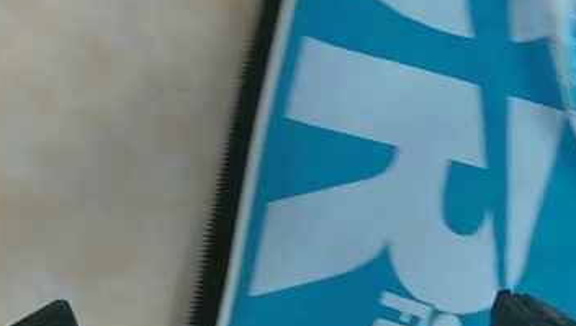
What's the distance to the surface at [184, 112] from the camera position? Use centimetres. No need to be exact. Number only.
24
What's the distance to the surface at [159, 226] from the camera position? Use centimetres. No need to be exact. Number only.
24
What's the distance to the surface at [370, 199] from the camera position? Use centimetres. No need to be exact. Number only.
25
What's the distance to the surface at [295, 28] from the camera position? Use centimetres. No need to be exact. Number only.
25
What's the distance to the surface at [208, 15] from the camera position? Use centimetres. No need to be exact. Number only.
25
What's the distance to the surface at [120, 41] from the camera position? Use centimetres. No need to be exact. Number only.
24
